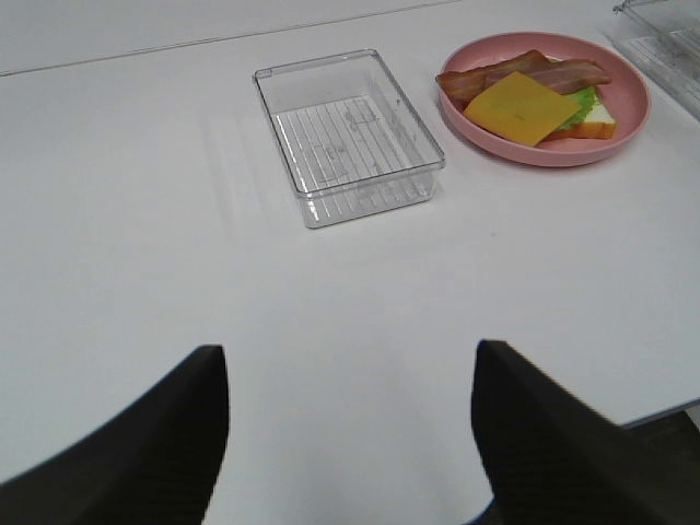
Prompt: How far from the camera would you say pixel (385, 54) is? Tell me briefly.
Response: The camera is separated from pixel (385, 54) by 656 millimeters.

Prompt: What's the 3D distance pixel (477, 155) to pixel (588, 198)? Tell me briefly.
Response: The Euclidean distance from pixel (477, 155) to pixel (588, 198) measures 110 millimeters.

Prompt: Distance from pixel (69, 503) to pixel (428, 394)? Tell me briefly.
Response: The vector from pixel (428, 394) to pixel (69, 503) has a length of 333 millimeters.

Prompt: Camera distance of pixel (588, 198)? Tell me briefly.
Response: Pixel (588, 198) has a depth from the camera of 496 millimeters.

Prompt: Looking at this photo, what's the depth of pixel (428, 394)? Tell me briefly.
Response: From where the picture was taken, pixel (428, 394) is about 375 millimeters away.

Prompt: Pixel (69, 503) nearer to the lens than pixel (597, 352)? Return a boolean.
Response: true

